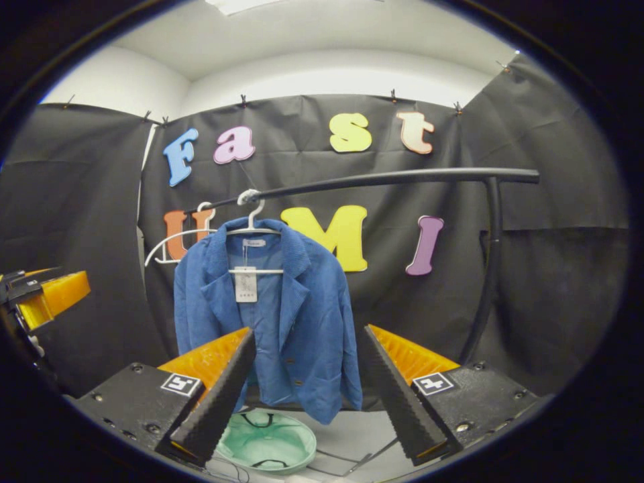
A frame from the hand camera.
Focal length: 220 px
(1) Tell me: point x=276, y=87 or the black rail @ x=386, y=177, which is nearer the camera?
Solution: the black rail @ x=386, y=177
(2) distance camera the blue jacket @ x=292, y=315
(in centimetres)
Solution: approximately 41.3 cm
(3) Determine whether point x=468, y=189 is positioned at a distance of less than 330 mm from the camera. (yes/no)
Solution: no
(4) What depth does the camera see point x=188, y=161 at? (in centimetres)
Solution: approximately 89.5 cm
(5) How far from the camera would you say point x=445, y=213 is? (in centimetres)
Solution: approximately 86.0 cm
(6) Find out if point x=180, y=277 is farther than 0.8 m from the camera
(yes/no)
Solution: no
